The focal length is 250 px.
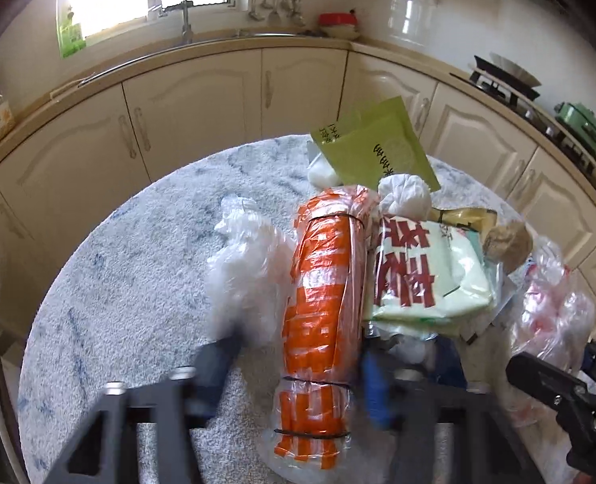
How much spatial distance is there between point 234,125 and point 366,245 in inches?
30.92

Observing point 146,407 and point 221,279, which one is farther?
point 221,279

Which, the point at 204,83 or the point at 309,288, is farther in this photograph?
the point at 204,83

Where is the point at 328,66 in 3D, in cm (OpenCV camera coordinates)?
(11.9, -69.3, 82.1)

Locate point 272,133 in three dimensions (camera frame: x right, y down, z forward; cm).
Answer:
(-9.3, -40.8, 88.7)

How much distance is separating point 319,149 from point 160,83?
572 millimetres

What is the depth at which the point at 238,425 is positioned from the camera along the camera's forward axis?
0.100 metres

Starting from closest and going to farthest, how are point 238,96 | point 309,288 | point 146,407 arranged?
point 146,407
point 309,288
point 238,96

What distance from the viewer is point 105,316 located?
12.8cm

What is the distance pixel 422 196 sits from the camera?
140 mm

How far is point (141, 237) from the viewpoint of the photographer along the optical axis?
0.172m

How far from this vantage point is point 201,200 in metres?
0.201

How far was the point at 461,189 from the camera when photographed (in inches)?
9.83

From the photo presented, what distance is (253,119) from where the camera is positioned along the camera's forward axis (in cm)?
79.0

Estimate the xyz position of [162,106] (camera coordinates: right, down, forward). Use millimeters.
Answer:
(-358, -374, 545)

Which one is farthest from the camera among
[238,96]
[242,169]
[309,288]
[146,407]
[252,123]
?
[252,123]

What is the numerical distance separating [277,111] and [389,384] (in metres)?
0.927

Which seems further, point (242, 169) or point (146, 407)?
point (242, 169)

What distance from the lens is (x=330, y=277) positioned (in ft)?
0.342

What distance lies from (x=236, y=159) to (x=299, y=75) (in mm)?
745

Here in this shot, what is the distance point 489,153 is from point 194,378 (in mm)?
962

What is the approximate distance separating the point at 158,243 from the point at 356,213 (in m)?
0.141

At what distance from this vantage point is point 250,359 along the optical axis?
0.123 meters
